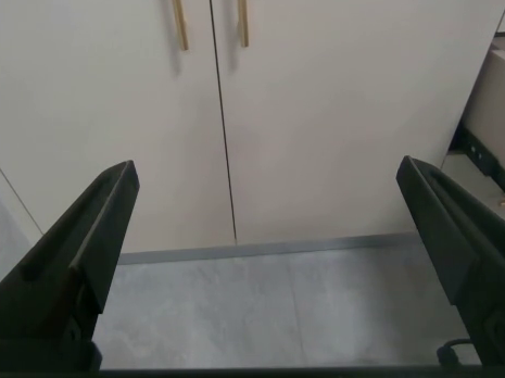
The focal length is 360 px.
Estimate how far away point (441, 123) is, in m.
0.612
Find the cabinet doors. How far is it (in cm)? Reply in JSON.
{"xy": [332, 96], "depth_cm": 56.1}
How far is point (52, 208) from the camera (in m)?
0.666
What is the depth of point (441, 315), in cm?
76.8
